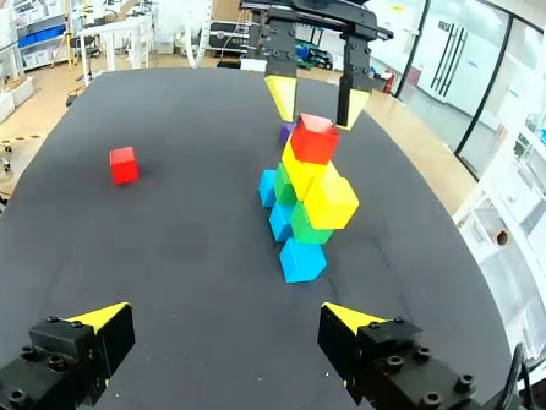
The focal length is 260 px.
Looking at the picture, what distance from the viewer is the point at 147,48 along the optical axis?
7.514ft

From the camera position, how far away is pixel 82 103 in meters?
0.387

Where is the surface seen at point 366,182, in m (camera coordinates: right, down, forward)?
(0.143, -0.034, 0.376)

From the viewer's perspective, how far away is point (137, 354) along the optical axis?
15.2cm

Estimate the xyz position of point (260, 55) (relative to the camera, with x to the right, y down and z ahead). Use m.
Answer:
(-0.081, -1.506, 2.300)

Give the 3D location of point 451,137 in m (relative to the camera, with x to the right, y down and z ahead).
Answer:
(2.661, -1.000, 3.063)

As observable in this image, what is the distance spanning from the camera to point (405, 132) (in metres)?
2.748

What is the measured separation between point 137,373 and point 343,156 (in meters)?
0.403

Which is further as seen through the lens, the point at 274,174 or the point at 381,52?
the point at 381,52

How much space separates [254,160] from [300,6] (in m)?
0.219

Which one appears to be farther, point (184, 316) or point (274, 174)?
point (274, 174)

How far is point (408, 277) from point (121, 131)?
44.4 cm

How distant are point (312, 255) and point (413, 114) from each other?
13.810ft

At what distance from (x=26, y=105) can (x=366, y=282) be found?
10.722 feet

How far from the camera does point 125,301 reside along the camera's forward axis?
0.178 m

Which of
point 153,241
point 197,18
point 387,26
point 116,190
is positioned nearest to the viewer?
point 153,241

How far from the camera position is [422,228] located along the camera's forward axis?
33.9 cm

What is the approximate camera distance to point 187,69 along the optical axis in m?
0.579

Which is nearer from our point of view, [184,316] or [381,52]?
[184,316]

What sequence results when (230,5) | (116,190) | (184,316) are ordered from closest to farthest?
(184,316), (116,190), (230,5)

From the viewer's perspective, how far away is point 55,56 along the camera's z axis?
2.466 metres

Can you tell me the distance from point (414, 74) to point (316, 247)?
4.773 meters

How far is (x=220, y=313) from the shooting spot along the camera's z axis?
0.640 ft
